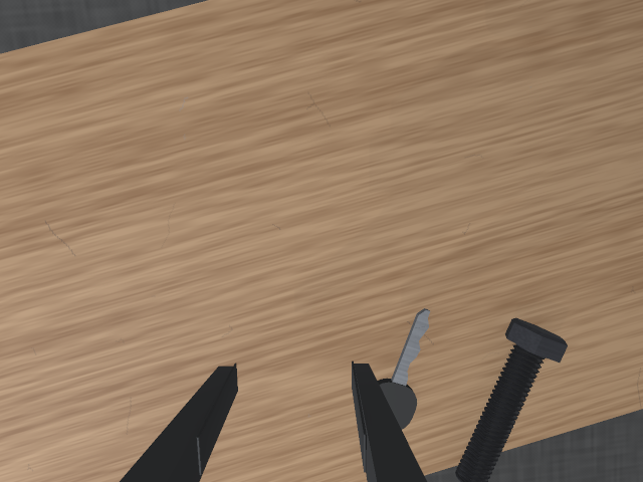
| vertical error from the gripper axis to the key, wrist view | 2 cm down. |
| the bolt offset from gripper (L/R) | 8 cm right. |
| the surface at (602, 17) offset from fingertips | 11 cm right / 12 cm up / 4 cm forward. |
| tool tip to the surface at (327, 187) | 7 cm. |
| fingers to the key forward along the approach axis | 3 cm. |
